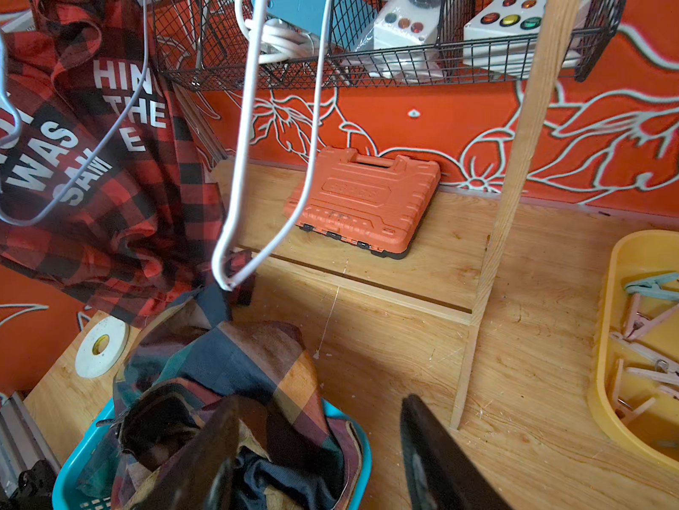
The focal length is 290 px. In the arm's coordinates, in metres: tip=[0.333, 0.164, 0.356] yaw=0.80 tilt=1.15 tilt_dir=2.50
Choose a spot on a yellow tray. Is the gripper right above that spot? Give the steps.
Yellow tray: pixel (604, 398)
Where the gripper would land: (404, 470)
Error right in the image ≈ 0.205 m
Error up in the image ≈ 0.049 m
Image right, in the arm's axes = (cos(yaw), sin(yaw)) = (cos(0.80), sin(0.80)) = (0.697, 0.717)
Image up, in the arm's axes = (-sin(yaw), cos(yaw)) = (-0.717, 0.697)
Move = error right · image right + error up · image up = 0.205 · (0.697, 0.717) + 0.049 · (-0.717, 0.697) = (0.108, 0.181) m
New position = tip + move = (0.333, 0.164) + (0.108, 0.181) = (0.441, 0.345) m
Distance to move = √(0.108² + 0.181²) = 0.211 m
Lined up (within 0.02 m)? 0.211 ≥ 0.02, so no
